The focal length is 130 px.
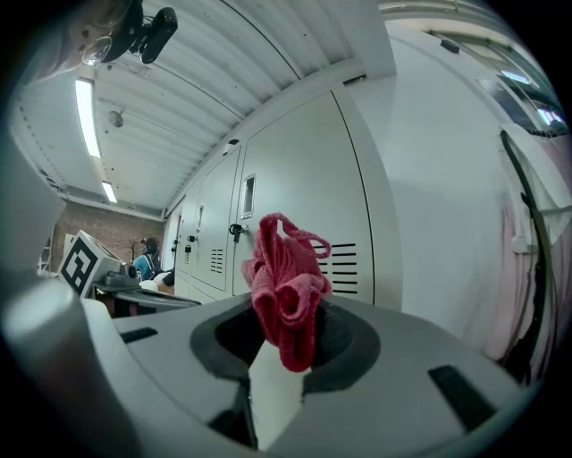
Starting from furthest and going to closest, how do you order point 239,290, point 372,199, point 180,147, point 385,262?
1. point 180,147
2. point 239,290
3. point 372,199
4. point 385,262

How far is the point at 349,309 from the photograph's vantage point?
0.222ft

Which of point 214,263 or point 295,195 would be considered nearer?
point 295,195

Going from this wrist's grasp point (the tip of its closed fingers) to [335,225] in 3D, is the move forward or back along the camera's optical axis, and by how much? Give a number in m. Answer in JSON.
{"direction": "forward", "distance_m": 0.061}

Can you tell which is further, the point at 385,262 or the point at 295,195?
the point at 295,195

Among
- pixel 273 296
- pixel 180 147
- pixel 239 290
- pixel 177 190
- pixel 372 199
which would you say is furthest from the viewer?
pixel 177 190

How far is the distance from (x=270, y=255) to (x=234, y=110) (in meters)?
1.63

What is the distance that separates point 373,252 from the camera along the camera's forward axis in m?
0.14

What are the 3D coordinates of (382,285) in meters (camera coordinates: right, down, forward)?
(0.106, 0.065, 0.121)

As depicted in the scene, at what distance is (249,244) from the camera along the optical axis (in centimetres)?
25.9

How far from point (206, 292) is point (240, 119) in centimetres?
161.7

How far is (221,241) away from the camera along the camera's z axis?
32.9 cm

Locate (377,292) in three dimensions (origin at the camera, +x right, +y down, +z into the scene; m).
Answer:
(0.102, 0.073, 0.123)

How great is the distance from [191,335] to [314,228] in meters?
0.17

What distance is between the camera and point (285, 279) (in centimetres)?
9.0

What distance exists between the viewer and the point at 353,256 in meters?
0.15

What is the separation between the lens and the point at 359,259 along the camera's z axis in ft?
0.47

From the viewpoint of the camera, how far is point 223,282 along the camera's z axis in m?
0.29

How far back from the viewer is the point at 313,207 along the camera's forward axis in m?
0.19

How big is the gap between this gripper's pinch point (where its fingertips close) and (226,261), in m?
0.24

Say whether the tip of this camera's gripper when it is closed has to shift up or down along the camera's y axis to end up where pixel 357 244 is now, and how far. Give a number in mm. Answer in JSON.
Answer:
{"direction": "up", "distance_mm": 31}

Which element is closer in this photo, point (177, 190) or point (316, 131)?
point (316, 131)

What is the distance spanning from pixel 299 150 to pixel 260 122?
3.996 ft

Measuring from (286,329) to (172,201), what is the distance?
4.32 meters

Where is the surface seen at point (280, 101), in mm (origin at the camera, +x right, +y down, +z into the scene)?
(-42, -1043, 894)

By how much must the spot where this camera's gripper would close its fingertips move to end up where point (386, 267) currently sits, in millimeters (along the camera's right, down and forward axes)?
(117, -7, 16)

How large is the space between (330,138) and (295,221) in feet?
0.49
